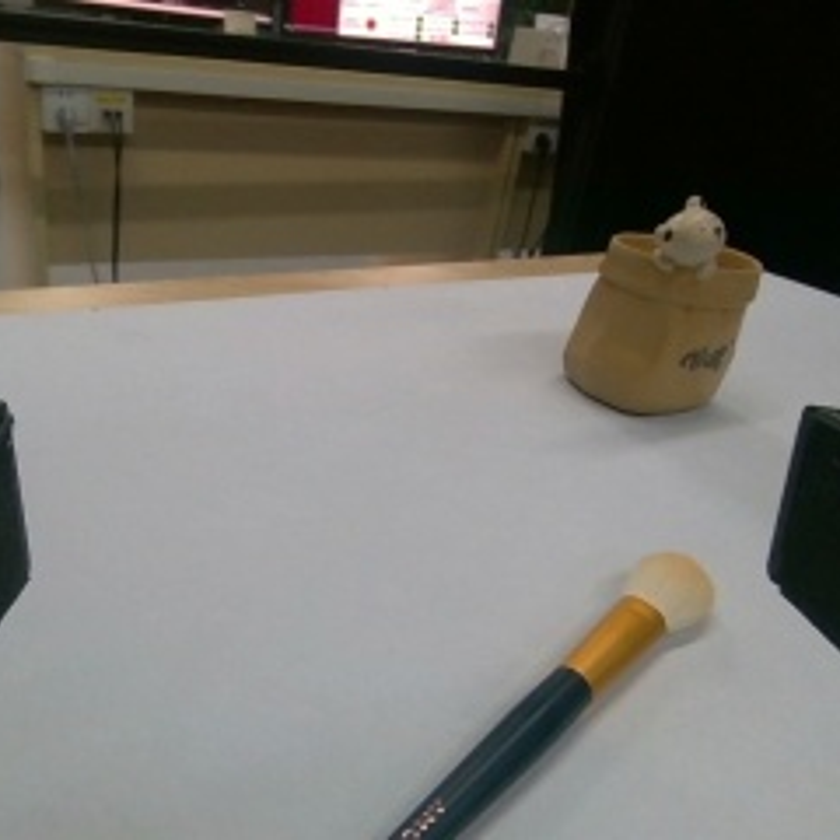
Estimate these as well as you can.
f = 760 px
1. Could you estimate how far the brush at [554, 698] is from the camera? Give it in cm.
19.7 cm
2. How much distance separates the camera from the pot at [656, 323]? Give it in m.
0.366 m
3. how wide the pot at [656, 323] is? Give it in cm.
7.4 cm
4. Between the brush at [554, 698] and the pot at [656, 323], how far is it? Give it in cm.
23.0 cm
